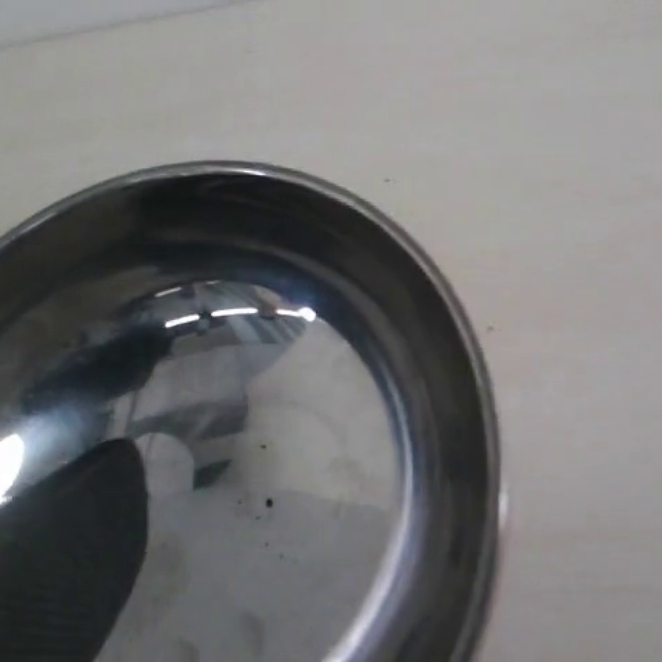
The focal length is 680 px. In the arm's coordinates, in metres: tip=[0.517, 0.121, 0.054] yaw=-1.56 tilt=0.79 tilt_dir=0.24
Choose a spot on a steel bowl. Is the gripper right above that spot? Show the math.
Steel bowl: at (233, 323)
Going straight down, the gripper lands at: (468, 517)
Gap right in the image ≈ -0.071 m
Gap up in the image ≈ 0.058 m
Image right, in the arm's axes = (cos(yaw), sin(yaw)) = (cos(-1.56), sin(-1.56)) = (0.011, -1.000)
Image up, in the arm's axes = (-sin(yaw), cos(yaw)) = (1.000, 0.011)
Move = gap right × image right + gap up × image up = -0.071 × (0.011, -1.000) + 0.058 × (1.000, 0.011) = (0.057, 0.072) m
Target = tip + move = (0.517, 0.121) + (0.057, 0.072) = (0.574, 0.193) m
Distance to move = √(0.057² + 0.072²) = 0.092 m
Lined up (within 0.02 m)? 0.092 ≥ 0.02, so no
